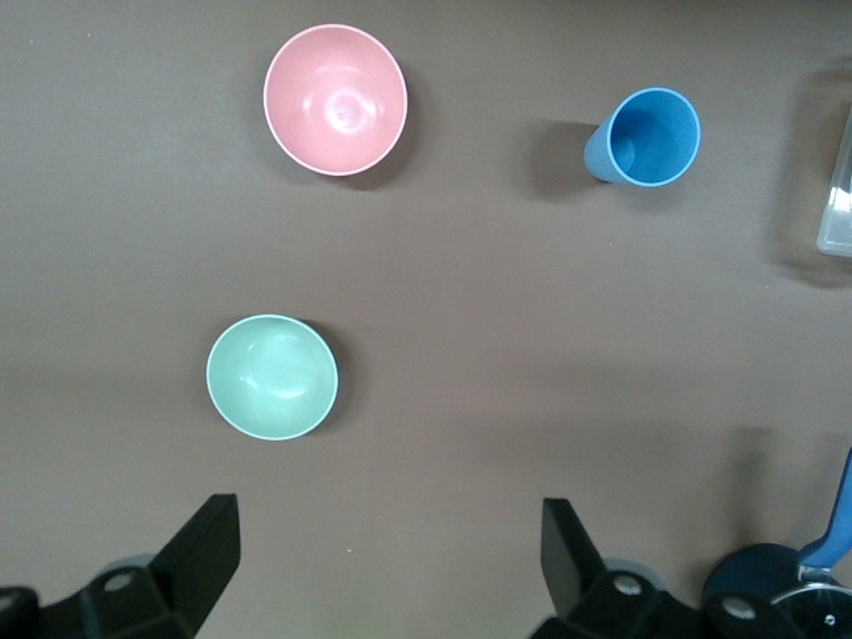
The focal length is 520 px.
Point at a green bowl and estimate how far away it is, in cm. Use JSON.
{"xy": [270, 365], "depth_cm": 57.9}
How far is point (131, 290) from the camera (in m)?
0.565
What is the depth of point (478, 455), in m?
0.604
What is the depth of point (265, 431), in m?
0.552
